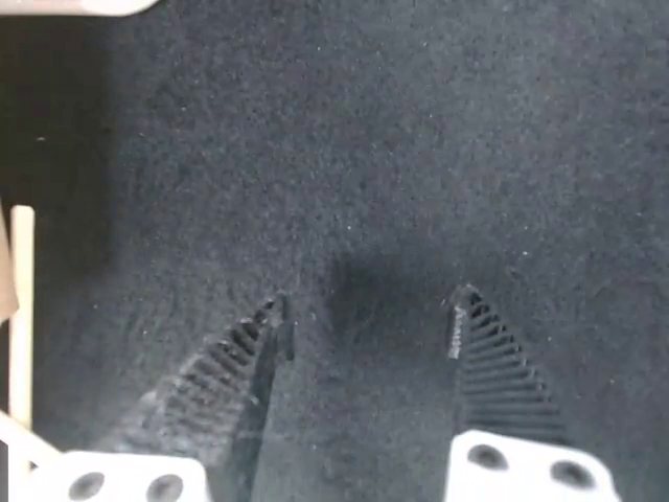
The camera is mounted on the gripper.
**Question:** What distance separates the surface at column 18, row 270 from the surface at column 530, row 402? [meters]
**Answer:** 0.144 meters.

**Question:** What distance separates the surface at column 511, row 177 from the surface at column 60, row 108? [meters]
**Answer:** 0.135 meters.

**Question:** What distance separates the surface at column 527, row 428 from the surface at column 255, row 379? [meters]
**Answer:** 0.053 meters.

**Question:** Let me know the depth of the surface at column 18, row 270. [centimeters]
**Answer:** 14.4 centimeters.

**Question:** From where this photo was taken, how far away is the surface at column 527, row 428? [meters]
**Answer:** 0.084 meters.

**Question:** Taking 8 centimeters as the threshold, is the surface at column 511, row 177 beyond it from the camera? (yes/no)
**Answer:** Yes.

